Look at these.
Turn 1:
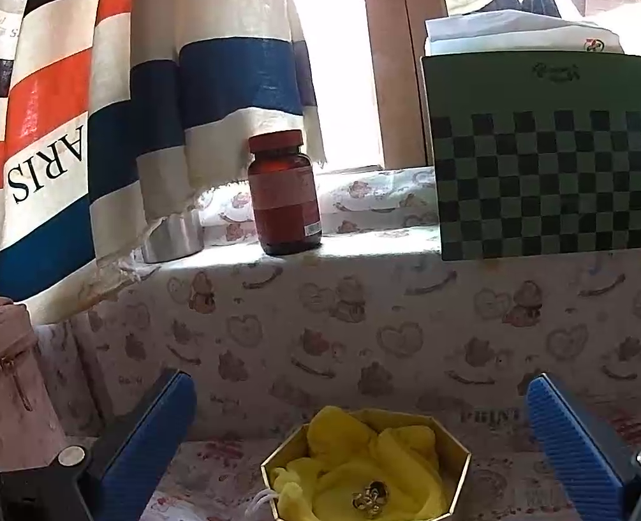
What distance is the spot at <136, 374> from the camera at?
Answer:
39.0 centimeters.
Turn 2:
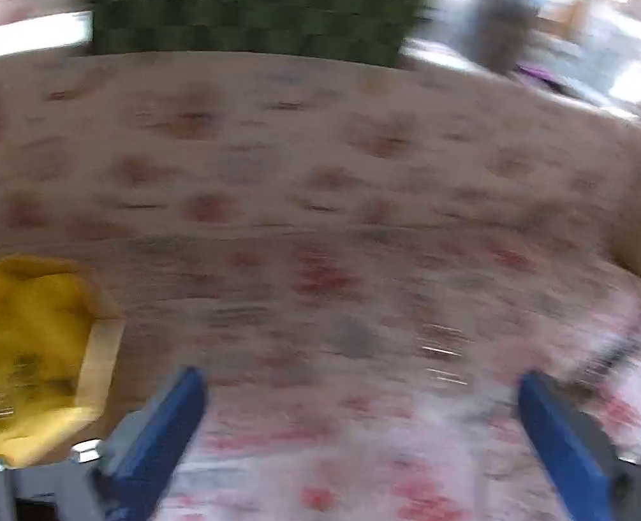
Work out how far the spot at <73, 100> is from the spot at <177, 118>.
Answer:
6.3 centimeters.
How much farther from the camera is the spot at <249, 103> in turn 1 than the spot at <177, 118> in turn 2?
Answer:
9.0 centimeters.
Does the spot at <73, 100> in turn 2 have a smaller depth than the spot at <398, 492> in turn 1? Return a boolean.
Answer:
True
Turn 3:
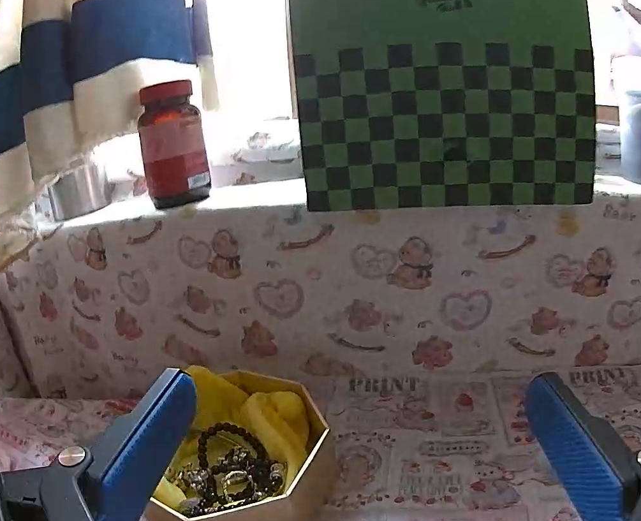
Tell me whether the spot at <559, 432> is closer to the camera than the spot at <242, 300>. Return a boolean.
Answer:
True
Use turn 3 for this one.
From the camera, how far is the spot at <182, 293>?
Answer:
30.1 centimeters.
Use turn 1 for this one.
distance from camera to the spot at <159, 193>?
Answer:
25.7 centimeters.
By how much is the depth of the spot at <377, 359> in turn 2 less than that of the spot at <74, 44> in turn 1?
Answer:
7.1 centimeters.
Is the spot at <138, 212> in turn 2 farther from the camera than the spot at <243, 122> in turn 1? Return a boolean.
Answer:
False
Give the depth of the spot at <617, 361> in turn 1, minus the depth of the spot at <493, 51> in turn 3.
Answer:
7.1 centimeters.
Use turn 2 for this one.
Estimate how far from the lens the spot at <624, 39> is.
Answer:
28.0 centimeters.
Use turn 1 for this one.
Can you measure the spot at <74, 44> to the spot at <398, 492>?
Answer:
47.7 centimeters.
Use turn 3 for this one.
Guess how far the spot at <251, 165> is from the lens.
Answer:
36.0 centimeters.
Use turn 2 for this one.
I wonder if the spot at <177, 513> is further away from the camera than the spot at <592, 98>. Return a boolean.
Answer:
False
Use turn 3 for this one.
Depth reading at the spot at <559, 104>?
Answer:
17.4 centimeters.
